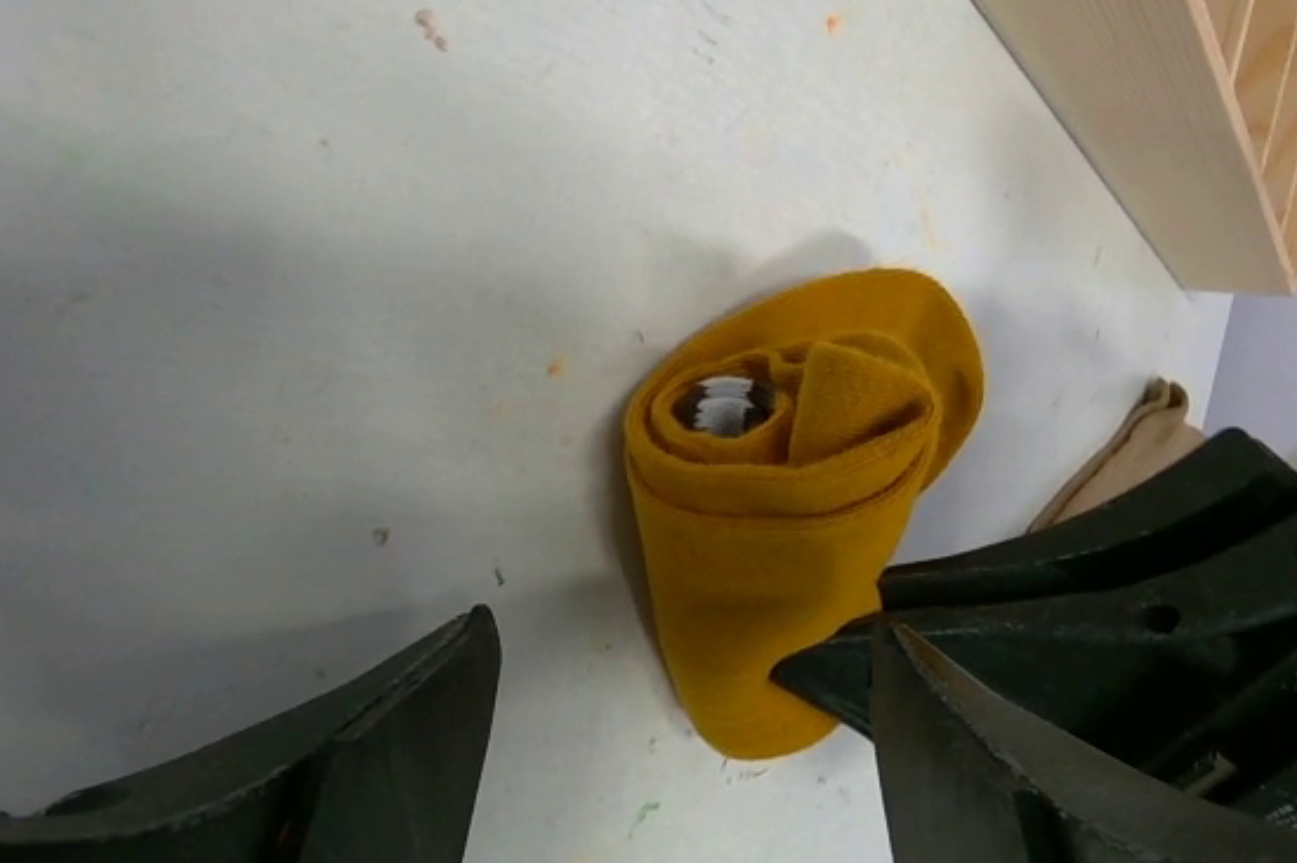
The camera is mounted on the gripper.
<question>Tell me how far it is between the tan-brown sock located at (1128, 442) and the mustard-orange sock located at (793, 512). (Unit: metres) Digits only.</question>
<answer>0.341</answer>
<question>open gripper how much for the mustard-orange sock located at (793, 512) in metres? Digits only.</question>
<answer>0.060</answer>
<question>Length of the mustard-orange sock located at (793, 512) in metres? Digits only.</question>
<answer>0.101</answer>
<question>How far does the camera sit from the tan-brown sock located at (1128, 442) in metres? Digits only.</question>
<answer>0.451</answer>
<question>Where along the depth axis is the mustard-orange sock located at (793, 512), counting from the camera in metres? Digits only.</question>
<answer>0.169</answer>
